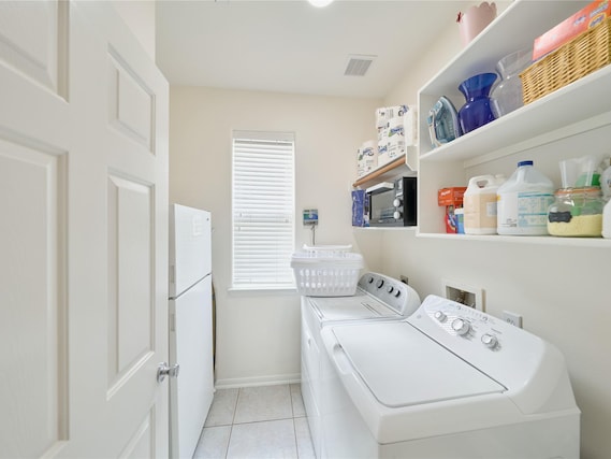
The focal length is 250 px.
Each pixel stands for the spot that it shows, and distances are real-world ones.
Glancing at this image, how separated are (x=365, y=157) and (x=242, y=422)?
2.25 m

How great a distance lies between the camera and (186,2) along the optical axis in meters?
1.46

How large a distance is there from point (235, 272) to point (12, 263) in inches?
78.4

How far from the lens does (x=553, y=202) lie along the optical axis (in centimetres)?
79

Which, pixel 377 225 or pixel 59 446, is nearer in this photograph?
pixel 59 446

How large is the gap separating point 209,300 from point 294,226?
3.19ft

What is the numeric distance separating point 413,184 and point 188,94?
209cm

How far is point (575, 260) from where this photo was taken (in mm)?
956

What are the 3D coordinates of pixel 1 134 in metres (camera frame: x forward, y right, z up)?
(0.39, -0.48, 0.15)

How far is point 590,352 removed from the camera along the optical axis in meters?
0.91

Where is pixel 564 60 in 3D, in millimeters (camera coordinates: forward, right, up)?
(705, 700, 457)

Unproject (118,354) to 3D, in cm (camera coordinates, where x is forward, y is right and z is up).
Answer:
(69, -52, -34)

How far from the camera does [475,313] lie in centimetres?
114

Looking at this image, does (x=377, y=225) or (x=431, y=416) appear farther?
(x=377, y=225)

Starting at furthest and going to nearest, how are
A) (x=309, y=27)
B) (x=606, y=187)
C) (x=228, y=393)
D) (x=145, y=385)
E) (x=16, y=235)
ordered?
1. (x=228, y=393)
2. (x=309, y=27)
3. (x=145, y=385)
4. (x=606, y=187)
5. (x=16, y=235)

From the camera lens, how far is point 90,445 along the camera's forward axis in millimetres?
571

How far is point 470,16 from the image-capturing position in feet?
3.49

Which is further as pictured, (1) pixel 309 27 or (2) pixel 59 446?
(1) pixel 309 27

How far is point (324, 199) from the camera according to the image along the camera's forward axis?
2450 millimetres

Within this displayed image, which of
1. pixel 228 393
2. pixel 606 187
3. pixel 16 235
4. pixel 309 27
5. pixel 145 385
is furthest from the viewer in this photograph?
pixel 228 393

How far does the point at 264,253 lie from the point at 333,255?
66cm

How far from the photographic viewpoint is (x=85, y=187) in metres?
0.57

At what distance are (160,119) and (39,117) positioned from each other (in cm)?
60
